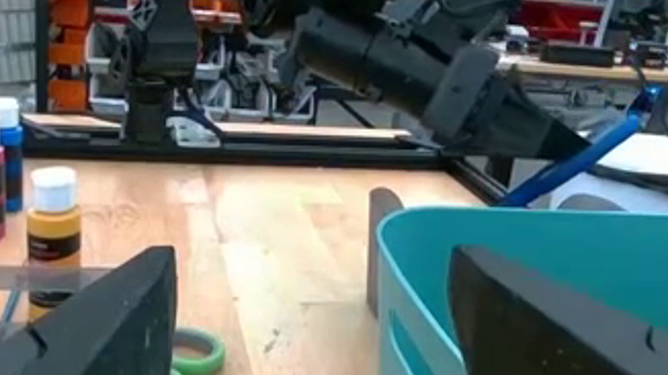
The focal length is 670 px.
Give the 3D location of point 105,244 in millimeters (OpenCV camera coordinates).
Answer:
(-189, 47, 529)

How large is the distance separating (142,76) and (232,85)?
5.768 ft

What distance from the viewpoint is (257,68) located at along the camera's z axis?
242.3 cm

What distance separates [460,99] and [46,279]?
0.241 metres

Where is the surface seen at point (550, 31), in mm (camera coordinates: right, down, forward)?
(1583, -1166, 5104)

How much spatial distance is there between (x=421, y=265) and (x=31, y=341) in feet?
0.932

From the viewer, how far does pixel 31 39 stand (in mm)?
2632

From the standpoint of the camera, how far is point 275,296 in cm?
49.1

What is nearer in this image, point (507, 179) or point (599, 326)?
point (599, 326)

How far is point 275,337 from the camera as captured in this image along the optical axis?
1.441 feet

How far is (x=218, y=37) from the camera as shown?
2343 mm

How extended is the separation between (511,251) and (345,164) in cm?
44.8

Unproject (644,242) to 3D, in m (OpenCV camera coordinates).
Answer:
(0.168, 0.030, 0.388)

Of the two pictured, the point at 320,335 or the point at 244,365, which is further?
the point at 320,335

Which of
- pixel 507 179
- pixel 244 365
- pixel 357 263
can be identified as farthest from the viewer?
pixel 507 179

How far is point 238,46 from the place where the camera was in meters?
2.384

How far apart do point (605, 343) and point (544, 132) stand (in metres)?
0.376

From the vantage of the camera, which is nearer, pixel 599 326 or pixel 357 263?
pixel 599 326

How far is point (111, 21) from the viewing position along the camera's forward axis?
8.011ft

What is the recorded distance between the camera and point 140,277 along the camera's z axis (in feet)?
0.289

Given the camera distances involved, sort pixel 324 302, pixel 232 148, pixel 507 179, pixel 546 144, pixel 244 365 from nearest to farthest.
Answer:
pixel 244 365
pixel 546 144
pixel 324 302
pixel 232 148
pixel 507 179

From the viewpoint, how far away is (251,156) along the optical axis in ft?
2.509
